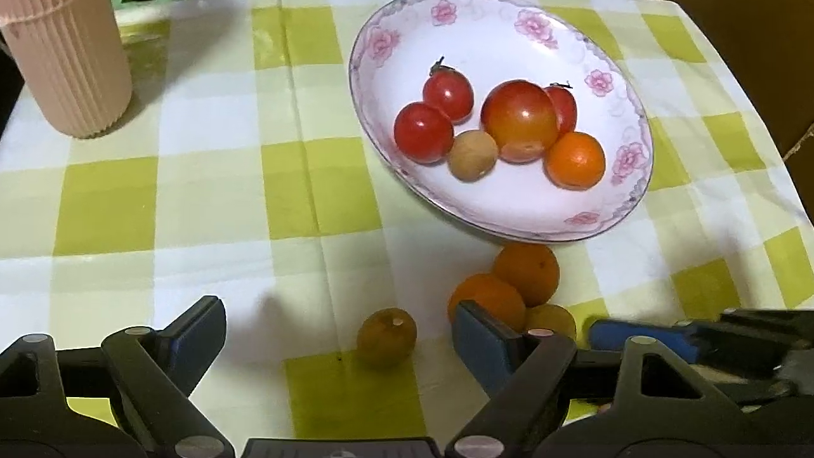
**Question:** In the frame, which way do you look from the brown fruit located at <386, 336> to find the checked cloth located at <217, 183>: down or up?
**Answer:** Up.

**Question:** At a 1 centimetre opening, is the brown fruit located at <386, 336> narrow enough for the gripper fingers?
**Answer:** No.

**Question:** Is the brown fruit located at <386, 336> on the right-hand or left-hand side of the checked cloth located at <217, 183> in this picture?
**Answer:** Right.

